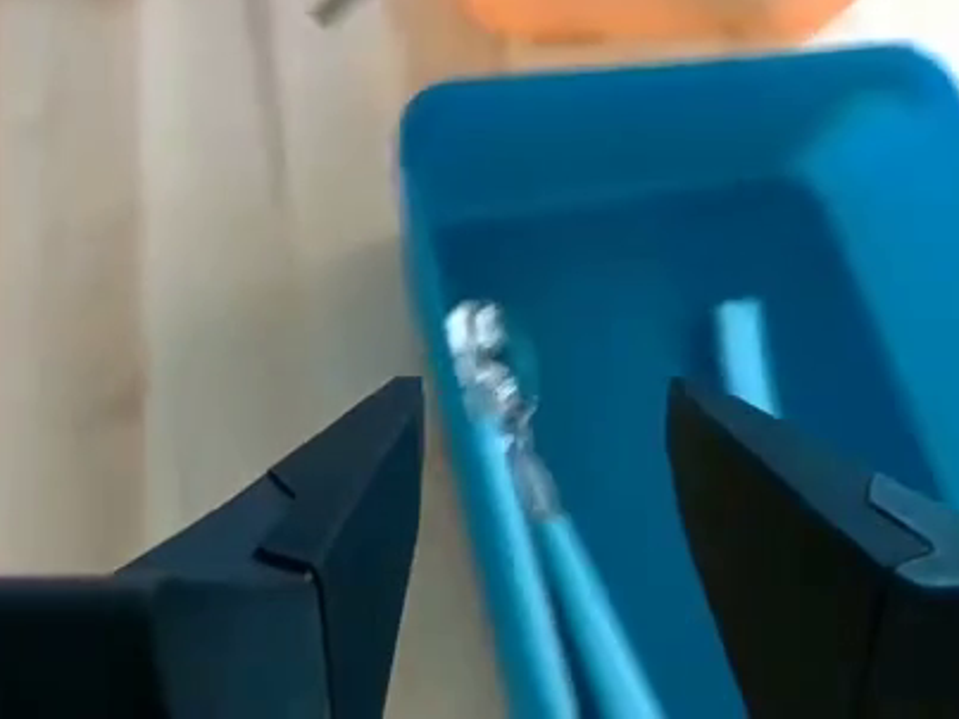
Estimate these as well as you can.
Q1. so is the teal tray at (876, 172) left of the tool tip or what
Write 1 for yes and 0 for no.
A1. 0

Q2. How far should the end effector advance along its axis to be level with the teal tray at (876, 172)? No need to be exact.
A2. 7 in in the pointing direction.

